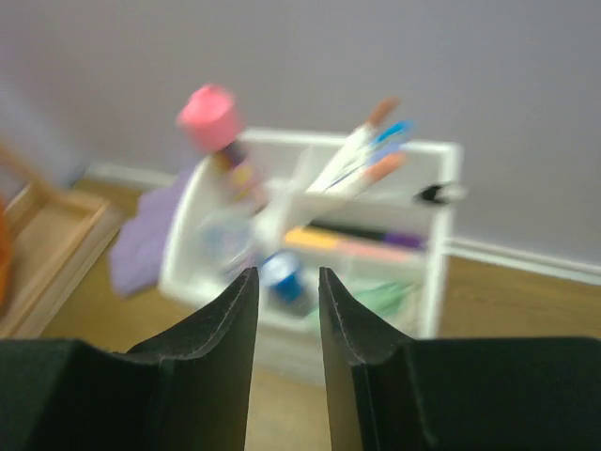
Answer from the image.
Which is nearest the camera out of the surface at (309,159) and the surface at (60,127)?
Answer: The surface at (309,159)
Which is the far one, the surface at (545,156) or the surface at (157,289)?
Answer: The surface at (157,289)
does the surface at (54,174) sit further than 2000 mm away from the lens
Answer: No
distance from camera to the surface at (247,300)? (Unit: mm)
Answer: 111 mm
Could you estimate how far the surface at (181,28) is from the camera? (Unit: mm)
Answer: 425 mm
